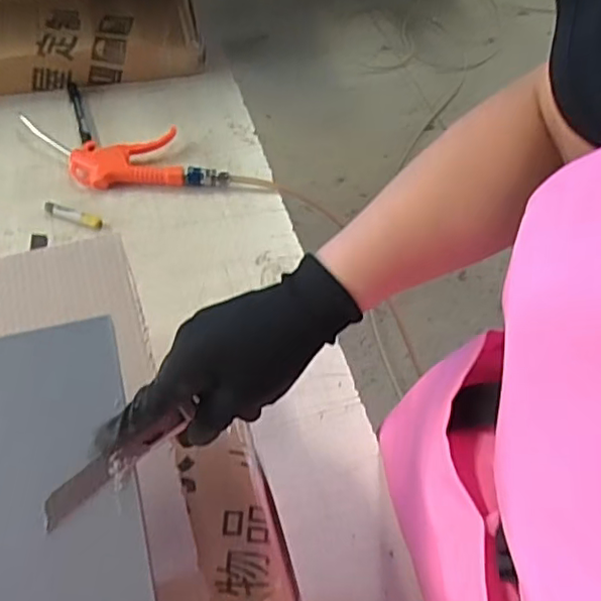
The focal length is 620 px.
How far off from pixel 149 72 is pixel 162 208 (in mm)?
243

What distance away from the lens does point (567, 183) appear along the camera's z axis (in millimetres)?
272

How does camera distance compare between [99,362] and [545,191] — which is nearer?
[545,191]

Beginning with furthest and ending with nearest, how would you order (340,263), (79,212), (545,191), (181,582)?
(79,212) → (181,582) → (340,263) → (545,191)

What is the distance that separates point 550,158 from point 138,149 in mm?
567

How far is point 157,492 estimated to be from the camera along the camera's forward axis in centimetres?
45.4

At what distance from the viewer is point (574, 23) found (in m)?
0.29

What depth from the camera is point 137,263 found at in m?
0.70

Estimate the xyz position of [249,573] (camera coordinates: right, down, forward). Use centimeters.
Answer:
(-3.5, 18.9, 43.0)

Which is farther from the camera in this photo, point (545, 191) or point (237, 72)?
point (237, 72)

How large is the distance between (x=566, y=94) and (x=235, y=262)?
481 millimetres

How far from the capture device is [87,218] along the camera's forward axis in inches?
28.97

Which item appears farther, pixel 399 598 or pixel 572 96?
pixel 399 598

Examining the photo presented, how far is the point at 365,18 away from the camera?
2146mm

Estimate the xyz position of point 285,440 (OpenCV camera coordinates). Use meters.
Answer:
(-0.014, 0.136, 0.606)

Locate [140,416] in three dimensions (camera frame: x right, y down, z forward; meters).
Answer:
(-0.097, 0.071, 0.376)

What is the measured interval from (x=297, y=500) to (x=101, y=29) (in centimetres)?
69.5

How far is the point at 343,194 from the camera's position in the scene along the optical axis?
171.8cm

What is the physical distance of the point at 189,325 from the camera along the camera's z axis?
38.4 cm

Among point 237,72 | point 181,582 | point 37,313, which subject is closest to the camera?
point 181,582

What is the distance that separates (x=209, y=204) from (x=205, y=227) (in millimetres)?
38

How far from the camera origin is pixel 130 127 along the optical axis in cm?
82.0

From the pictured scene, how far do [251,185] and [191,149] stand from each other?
10.7 centimetres
